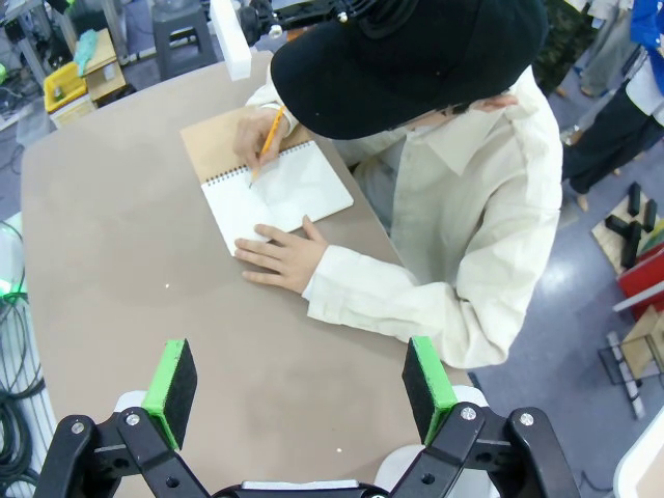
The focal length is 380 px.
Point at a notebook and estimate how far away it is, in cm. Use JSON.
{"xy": [296, 186], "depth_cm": 60.1}
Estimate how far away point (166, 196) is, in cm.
57.6
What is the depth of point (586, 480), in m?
1.224
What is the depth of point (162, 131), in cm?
62.7
